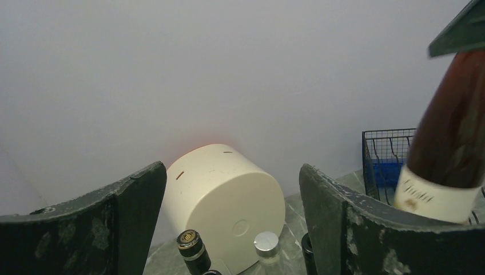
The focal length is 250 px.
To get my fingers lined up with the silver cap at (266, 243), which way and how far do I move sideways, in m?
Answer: Probably 0.038 meters right.
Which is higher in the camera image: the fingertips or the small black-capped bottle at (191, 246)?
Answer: In the camera image, the fingertips appear higher than the small black-capped bottle at (191, 246).
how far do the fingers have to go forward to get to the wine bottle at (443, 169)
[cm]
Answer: Close to 6.3 centimeters.
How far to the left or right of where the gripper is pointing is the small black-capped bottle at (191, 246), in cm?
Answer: From here, 5.3 centimeters left.
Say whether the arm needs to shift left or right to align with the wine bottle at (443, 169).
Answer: Right.
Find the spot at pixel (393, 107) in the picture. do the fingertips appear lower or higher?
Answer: In the picture, the fingertips appear lower than the spot at pixel (393, 107).
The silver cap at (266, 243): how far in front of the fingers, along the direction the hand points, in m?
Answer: The silver cap at (266, 243) is 0.016 meters ahead.
